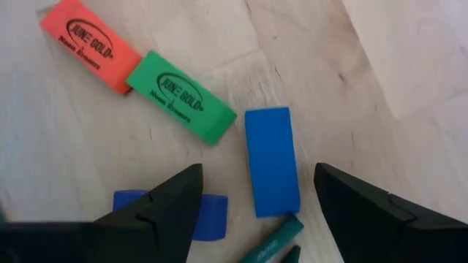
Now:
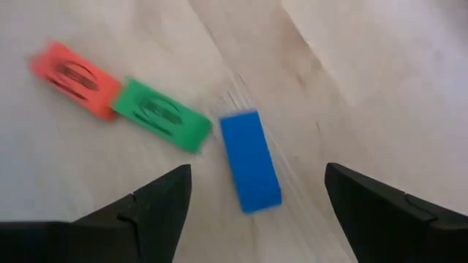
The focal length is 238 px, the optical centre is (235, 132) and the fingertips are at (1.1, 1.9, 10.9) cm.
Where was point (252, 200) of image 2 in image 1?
[267, 205]
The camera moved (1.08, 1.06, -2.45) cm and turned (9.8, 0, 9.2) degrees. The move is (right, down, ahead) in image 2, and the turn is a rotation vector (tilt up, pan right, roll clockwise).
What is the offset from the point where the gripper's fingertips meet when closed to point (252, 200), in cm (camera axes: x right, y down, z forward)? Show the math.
In image 1: (267, 205)
Lens distortion: small
Corrected for the turn = (267, 205) rotated by (-9.8, 0, -9.2) degrees = (285, 246)
Disparity in y = 246 - 200 = 46 px
Pixels from centre = 246 - 132 = 114 px
Depth = (focal length · move down - pixels from centre · move ahead) / disparity = (238 · 1.06 - 114 · (-2.45)) / 46 = (252.28 - (-279.3)) / 46 = 531.58 / 46 = 11.6 cm
Right of the camera = (x - centre x) · depth / focal length = (252 - 235) · 11.6 / 238 = 0.8 cm
Down from the camera = (y - centre y) · depth / focal length = (200 - 132) · 11.6 / 238 = 3.3 cm
From the fingertips = (right, down, depth) - fingertips = (0.8, 3.3, 11.6) - (1.1, 1.9, 10.9) = (-0.3, 1.4, 0.7) cm
Between the fingers? maybe
